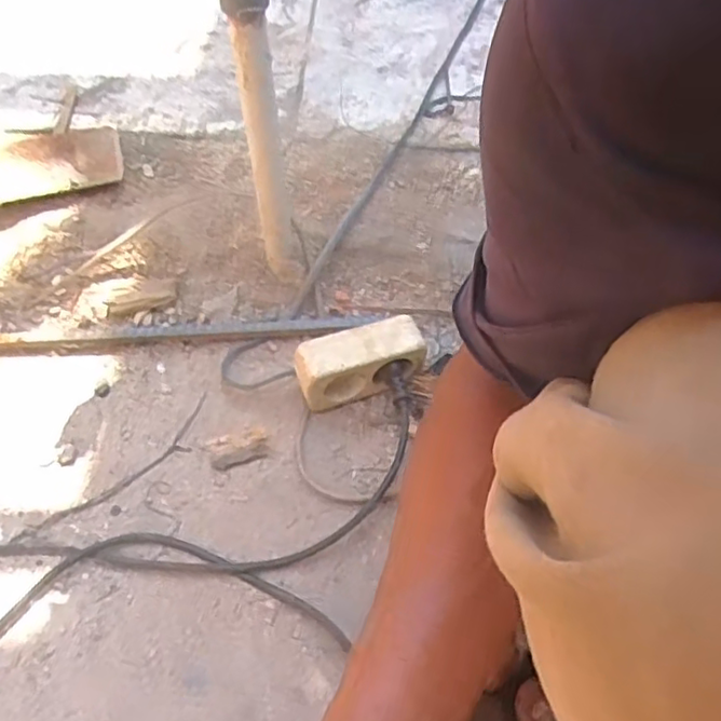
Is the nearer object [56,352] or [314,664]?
[314,664]

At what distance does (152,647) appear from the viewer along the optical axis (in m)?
0.491

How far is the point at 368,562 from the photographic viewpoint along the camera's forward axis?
1.731ft

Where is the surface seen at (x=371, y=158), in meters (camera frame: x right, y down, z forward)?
(0.011, -0.194, 0.665)

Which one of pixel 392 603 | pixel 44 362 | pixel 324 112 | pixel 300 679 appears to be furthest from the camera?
pixel 324 112

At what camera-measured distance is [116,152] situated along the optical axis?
0.651m

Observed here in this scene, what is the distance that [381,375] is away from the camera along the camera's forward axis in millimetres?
595

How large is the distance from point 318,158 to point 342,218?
72 millimetres

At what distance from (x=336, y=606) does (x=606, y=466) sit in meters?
0.399

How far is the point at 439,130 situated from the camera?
0.680m

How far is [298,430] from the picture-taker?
1.928 feet

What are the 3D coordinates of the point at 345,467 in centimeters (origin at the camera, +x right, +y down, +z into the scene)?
(-1.2, 8.9, 57.3)

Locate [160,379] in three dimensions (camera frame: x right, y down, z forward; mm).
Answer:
(-176, 17, 608)

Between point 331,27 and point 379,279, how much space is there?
0.317 metres

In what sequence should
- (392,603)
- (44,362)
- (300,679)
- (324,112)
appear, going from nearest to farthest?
(392,603) → (300,679) → (44,362) → (324,112)

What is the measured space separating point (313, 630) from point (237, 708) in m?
0.071

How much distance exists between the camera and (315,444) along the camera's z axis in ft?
1.905

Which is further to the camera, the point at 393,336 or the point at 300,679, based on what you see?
the point at 393,336

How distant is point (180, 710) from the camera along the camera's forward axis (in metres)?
0.471

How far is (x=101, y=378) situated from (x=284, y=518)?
0.209 m

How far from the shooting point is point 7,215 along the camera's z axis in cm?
65.2

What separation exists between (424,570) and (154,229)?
17.62 inches

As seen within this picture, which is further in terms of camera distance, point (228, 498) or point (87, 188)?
point (87, 188)
